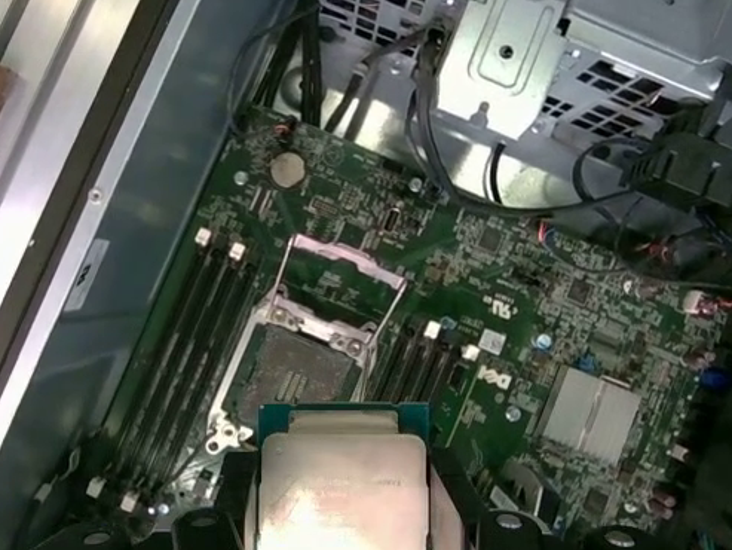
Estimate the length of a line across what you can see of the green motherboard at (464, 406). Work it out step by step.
True size ≈ 29.9 cm
Opposite edges: (163, 282), (655, 485)
Apparent size = √((655 − 163)² + (485 − 282)²) = 532 px
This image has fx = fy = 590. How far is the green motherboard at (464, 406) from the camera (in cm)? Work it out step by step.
Depth = focal length × true size / apparent size = 590 × 29.9 / 532 = 33.2 cm
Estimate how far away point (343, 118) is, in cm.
35.9
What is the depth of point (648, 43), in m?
0.26
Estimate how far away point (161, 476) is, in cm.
32.7
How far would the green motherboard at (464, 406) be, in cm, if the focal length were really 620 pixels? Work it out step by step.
Depth = focal length × true size / apparent size = 620 × 29.9 / 532 = 34.8 cm
